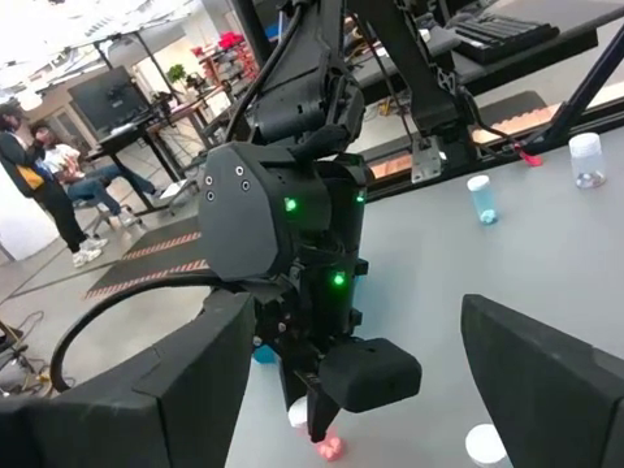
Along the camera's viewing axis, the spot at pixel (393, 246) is 61.8cm out.
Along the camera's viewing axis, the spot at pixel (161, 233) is 410.2cm out.
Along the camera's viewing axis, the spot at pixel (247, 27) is 94.0cm out.
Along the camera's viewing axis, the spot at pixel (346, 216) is 28.6cm out.
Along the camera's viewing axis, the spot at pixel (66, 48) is 450.0cm out.
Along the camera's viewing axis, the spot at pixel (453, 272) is 51.4cm out.
